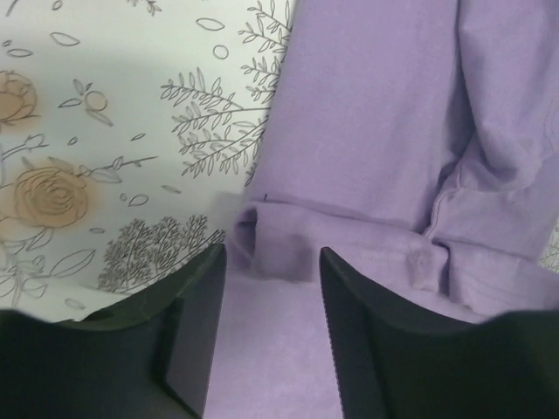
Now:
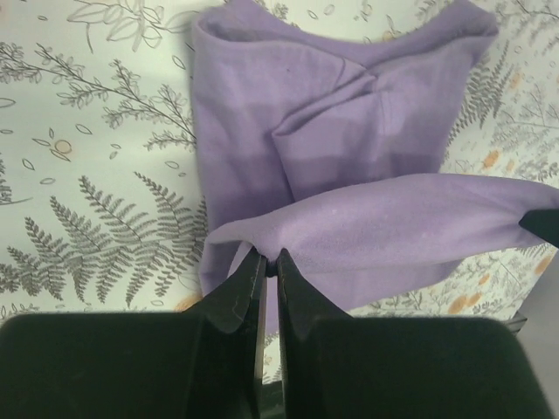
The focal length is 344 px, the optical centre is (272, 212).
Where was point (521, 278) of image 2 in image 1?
out of view
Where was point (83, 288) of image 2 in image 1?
out of view
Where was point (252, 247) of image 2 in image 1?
moved
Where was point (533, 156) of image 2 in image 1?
out of view
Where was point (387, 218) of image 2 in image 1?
out of view
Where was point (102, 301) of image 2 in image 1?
out of view
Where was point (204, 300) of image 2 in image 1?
on the gripper
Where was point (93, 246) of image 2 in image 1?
out of view
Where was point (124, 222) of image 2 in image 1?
out of view
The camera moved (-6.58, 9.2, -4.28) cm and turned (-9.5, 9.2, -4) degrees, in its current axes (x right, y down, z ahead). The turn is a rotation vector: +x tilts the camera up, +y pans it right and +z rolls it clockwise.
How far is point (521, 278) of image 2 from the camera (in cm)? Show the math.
In image 1: out of view, so can't triangulate
Depth ≈ 56.8 cm
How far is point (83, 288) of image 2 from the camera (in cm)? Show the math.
In image 1: out of view, so can't triangulate
Depth ≈ 22.2 cm
